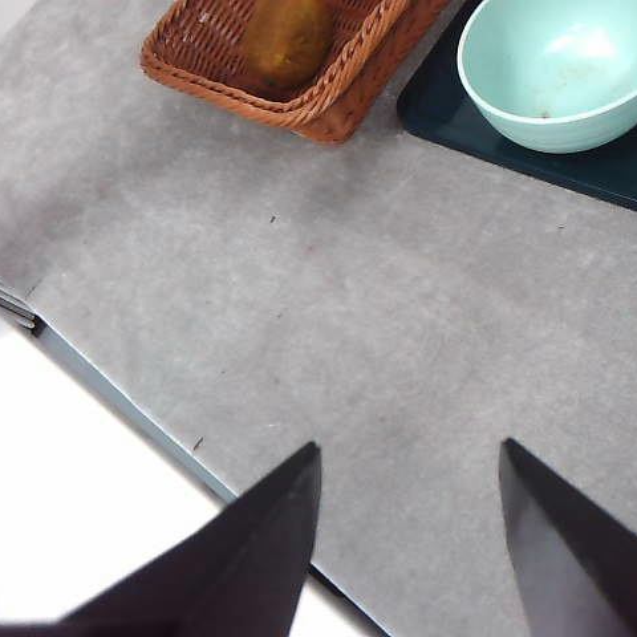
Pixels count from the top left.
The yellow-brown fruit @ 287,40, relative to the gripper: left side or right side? Left.
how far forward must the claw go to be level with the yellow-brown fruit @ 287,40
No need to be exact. 0.35 meters.
